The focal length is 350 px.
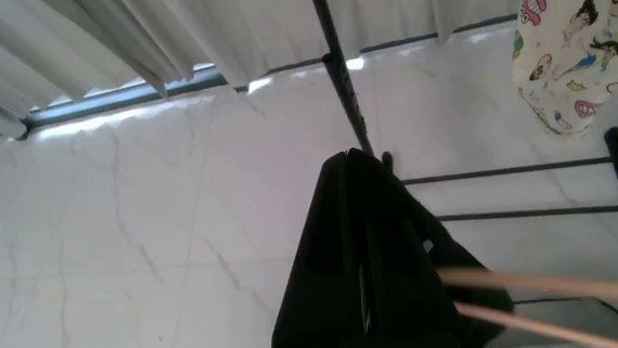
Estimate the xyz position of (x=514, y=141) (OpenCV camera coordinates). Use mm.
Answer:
(731, -116, 1223)

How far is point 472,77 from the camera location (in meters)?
1.39

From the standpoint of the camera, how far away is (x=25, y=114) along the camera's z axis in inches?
80.59

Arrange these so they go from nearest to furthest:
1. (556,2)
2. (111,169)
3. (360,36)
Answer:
(556,2) → (360,36) → (111,169)

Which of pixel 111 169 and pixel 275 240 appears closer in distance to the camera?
pixel 275 240

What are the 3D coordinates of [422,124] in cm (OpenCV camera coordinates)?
(44.6, -19.6, 136.9)

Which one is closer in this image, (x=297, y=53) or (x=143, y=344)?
(x=143, y=344)

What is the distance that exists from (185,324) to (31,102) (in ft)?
5.23

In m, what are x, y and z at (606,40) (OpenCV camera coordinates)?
(0.376, -0.169, 0.429)

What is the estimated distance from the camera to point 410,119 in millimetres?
1394

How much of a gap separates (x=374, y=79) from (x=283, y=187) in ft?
2.02

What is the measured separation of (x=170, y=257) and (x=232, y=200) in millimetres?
338

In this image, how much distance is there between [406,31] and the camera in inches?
60.03

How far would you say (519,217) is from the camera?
1106 millimetres

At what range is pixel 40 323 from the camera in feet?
4.86

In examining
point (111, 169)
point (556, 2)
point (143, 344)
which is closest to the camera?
point (556, 2)

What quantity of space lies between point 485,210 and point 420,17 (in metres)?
0.85

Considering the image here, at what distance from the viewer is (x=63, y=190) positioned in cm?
182.1

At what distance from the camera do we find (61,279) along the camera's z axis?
61.42 inches

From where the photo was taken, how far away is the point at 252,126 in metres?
1.63

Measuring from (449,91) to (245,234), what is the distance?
3.254 ft

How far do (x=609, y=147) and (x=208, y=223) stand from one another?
4.799 ft

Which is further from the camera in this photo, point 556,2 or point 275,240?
point 275,240
